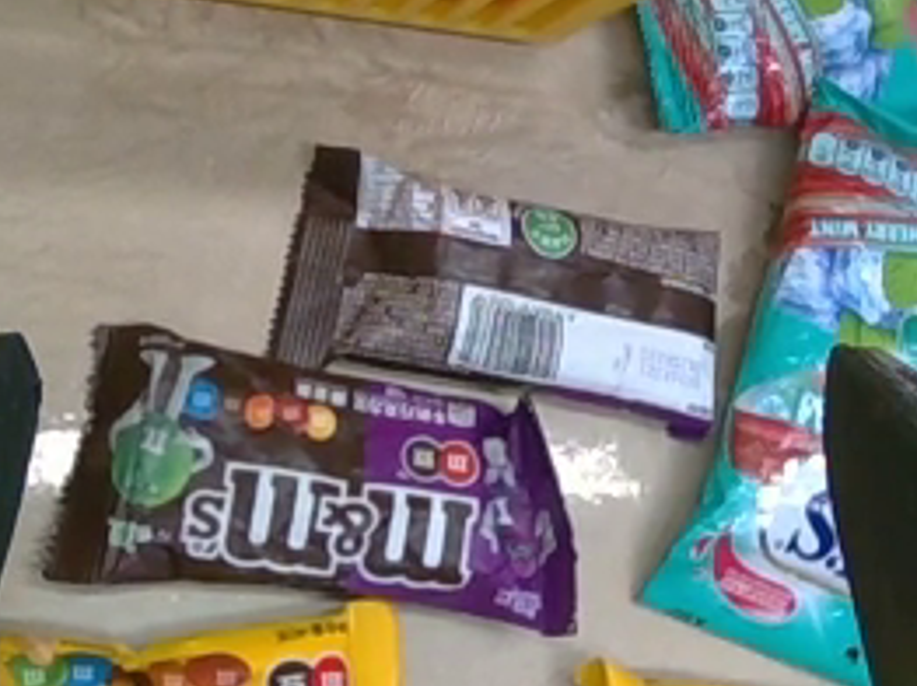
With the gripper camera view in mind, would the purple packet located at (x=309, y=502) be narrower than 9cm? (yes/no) Yes.
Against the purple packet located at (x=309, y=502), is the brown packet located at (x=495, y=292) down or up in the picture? Up.
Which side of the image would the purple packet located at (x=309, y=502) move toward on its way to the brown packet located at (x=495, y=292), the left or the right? Right.
